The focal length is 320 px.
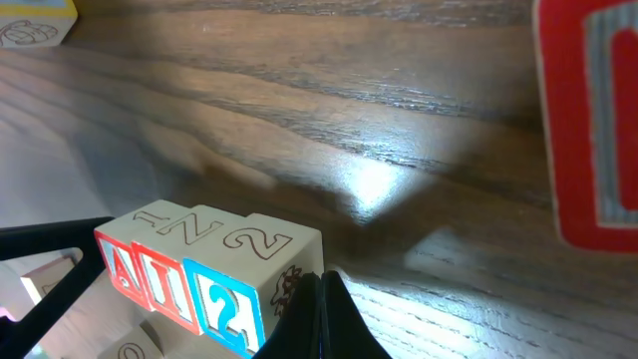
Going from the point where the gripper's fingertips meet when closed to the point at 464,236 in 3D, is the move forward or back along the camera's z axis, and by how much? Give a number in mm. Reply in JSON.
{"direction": "back", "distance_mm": 19}

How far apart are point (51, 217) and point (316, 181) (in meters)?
0.271

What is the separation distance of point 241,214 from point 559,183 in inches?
3.73

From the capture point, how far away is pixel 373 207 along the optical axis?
3.41 inches

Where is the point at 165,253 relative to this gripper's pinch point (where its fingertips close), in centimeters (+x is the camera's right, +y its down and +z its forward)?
(-4.5, -1.2, 0.3)

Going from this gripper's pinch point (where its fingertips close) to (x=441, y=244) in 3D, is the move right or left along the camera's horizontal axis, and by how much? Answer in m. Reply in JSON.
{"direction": "right", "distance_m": 0.031}

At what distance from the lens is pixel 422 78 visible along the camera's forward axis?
0.069 m

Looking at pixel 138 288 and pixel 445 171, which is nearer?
pixel 445 171

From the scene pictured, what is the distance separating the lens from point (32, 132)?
0.697 feet

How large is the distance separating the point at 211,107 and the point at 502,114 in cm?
8.5

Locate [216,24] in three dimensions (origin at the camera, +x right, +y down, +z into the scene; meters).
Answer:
(-0.029, -0.045, 0.094)

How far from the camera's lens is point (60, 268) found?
25.8 cm

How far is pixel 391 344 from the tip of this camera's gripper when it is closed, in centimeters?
3.0

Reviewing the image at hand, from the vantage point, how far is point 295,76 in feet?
0.281

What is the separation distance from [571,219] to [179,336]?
0.209 meters

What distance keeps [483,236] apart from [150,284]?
105 mm

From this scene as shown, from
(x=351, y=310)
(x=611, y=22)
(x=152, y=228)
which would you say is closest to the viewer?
(x=611, y=22)

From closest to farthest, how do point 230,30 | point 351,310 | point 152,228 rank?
point 351,310, point 230,30, point 152,228

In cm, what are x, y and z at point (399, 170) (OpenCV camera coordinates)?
(2.0, -0.2, 7.9)

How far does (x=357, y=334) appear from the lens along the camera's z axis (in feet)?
0.208

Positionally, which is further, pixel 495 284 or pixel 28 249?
pixel 28 249

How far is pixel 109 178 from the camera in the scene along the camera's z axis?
0.564ft

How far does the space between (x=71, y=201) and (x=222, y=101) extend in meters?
0.182

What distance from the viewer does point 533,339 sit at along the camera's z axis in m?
0.075

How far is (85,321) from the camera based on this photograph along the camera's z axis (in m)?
0.322

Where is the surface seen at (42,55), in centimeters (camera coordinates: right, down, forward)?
(-14.0, -6.3, 16.4)

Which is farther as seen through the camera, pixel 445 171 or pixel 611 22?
pixel 445 171
